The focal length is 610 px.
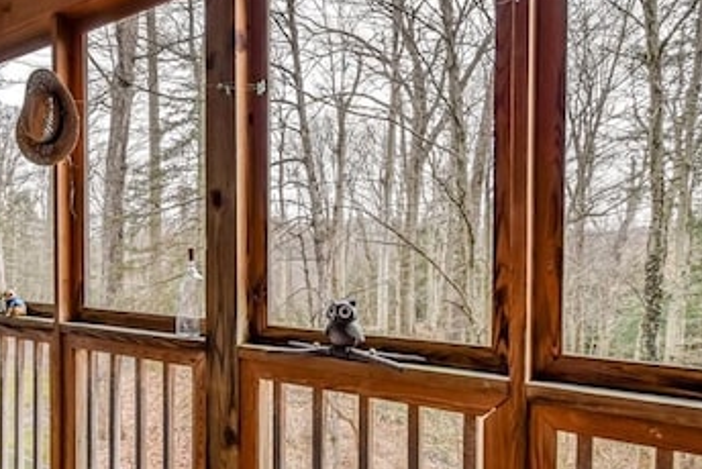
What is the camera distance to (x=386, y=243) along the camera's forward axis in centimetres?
186

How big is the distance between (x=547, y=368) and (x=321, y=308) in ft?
2.27

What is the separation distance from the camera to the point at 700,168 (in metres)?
1.51

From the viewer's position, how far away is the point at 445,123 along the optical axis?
5.85 feet

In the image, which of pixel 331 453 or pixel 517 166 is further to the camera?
pixel 331 453

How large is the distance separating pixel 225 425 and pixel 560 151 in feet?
4.35

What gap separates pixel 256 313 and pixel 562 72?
3.76ft

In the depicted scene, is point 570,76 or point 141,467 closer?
point 570,76

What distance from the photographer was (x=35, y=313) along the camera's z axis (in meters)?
2.76

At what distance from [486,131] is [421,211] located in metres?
0.28

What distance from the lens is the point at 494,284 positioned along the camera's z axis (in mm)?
1614

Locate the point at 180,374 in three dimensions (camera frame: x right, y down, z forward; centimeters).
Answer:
(-68, 56, 235)

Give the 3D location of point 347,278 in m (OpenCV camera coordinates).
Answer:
(-0.02, 0.14, 1.91)

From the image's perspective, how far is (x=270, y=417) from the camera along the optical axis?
203cm

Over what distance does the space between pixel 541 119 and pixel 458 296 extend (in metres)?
0.51

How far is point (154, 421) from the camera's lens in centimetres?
243

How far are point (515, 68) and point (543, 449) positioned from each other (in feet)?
3.04

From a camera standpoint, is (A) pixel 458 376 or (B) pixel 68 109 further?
(B) pixel 68 109

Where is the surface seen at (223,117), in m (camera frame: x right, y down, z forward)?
(-0.43, -0.39, 2.01)

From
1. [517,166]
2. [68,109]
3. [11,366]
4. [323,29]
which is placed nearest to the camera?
[517,166]

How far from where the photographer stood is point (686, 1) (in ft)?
5.02

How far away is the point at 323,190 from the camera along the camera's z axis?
196cm

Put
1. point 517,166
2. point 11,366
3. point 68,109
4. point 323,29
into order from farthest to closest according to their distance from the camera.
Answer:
point 11,366 > point 68,109 > point 323,29 > point 517,166
